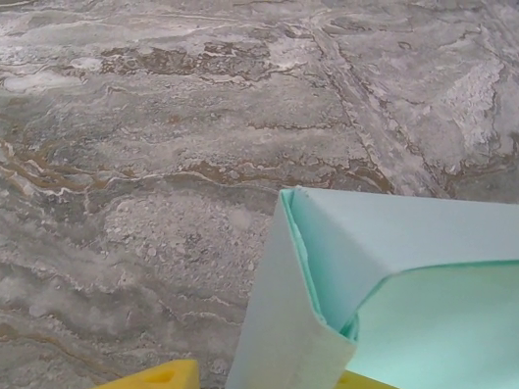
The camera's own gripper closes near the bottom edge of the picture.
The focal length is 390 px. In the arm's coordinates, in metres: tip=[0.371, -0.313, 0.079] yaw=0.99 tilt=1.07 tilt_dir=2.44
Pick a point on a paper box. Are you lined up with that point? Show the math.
Paper box: at (283, 353)
Spot straight below the gripper: (242, 380)
Offset right in the picture ≈ 0.002 m
Offset up in the picture ≈ -0.003 m
Picture right, in the arm's axes = (cos(yaw), sin(yaw)) = (cos(0.99), sin(0.99)) = (0.549, 0.836)
Picture up, in the arm's axes = (-sin(yaw), cos(yaw)) = (-0.836, 0.549)
Move = offset right · picture right + offset up · picture up = 0.002 · (0.549, 0.836) + (-0.003) · (-0.836, 0.549) = (0.004, 0.000) m
Target = tip + move = (0.371, -0.313) + (0.004, 0.000) = (0.375, -0.313) m
Length of the move = √(0.004² + 0.000²) = 0.004 m
Lined up (within 0.02 m)? 0.004 < 0.02, so yes
